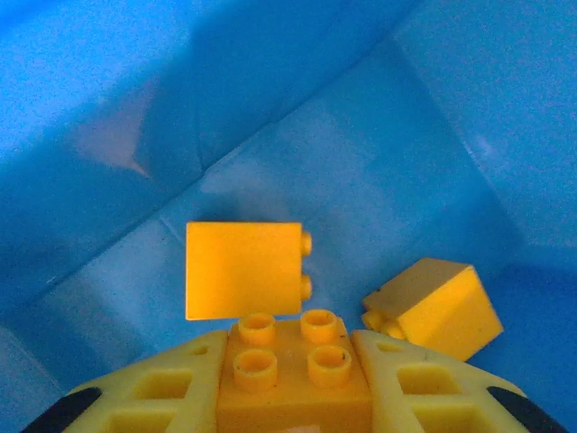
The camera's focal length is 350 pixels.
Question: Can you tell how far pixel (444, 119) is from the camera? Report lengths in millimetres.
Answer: 171 millimetres.

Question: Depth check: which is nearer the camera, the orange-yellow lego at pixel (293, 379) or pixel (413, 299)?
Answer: The orange-yellow lego at pixel (293, 379) is closest.

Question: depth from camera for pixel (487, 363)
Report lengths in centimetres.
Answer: Depth: 13.9 centimetres.

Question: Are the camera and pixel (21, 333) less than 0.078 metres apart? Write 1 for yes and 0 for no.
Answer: 0

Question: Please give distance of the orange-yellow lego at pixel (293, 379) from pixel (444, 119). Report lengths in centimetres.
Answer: 14.8 centimetres

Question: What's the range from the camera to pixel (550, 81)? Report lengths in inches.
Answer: I'd say 4.8 inches.

